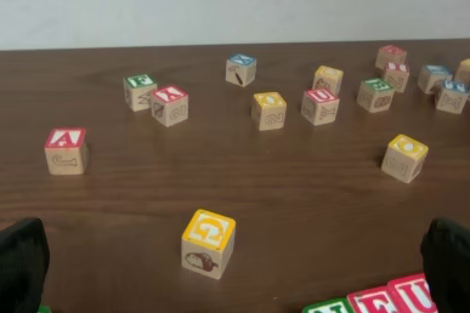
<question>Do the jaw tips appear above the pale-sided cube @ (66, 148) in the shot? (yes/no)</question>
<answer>No.</answer>
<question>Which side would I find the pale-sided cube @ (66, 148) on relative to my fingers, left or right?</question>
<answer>left</answer>
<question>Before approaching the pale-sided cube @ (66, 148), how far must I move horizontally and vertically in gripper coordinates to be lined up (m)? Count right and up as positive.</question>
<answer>[-0.142, -0.112]</answer>
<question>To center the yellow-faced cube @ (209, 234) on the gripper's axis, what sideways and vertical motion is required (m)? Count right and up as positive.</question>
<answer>[-0.015, -0.127]</answer>
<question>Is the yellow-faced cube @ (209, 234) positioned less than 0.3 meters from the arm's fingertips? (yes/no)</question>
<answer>Yes.</answer>
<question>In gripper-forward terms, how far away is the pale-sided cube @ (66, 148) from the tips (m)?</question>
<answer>0.214</answer>
